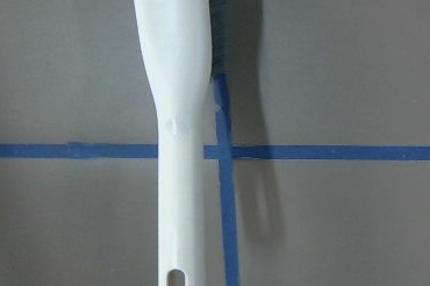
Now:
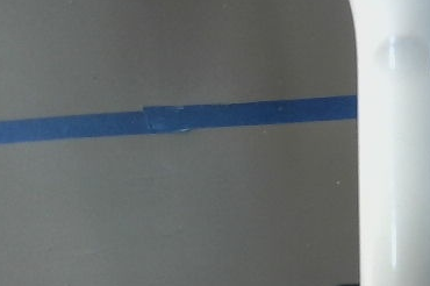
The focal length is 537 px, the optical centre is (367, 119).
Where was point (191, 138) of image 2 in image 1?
[96, 163]
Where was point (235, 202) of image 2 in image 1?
[122, 204]
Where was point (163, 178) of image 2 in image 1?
[77, 186]
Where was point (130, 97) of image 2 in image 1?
[60, 135]
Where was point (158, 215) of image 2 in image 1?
[72, 209]
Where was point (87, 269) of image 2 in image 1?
[23, 241]
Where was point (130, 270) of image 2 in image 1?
[51, 243]
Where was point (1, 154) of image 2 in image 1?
out of view
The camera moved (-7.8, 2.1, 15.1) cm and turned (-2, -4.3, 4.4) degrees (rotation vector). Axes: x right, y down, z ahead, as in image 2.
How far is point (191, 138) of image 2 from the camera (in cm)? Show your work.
In image 1: (96, 163)
Lens distortion: small
With the camera's turn undone = (96, 163) rotated by (2, 4.3, -4.4) degrees = (149, 161)
Parallax in x = 149 − 191 = -42 px
Pixels from centre = 149 − 367 = -218 px
Depth = (focal length × move right − pixels from centre × move ahead) / parallax = (537 × (-7.8) − (-218) × 15.1) / (-42) = (-4188.6 − (-3291.8)) / (-42) = -896.8 / (-42) = 21.4 cm
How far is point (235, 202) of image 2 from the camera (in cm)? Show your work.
In image 1: (122, 204)
Lens distortion: small
With the camera's turn undone = (122, 204) rotated by (2, 4.3, -4.4) degrees = (176, 199)
Parallax in x = 176 − 235 = -59 px
Pixels from centre = 176 − 367 = -191 px
Depth = (focal length × move right − pixels from centre × move ahead) / parallax = (537 × (-7.8) − (-191) × 15.1) / (-59) = (-4188.6 − (-2884.1)) / (-59) = -1304.5 / (-59) = 22.1 cm
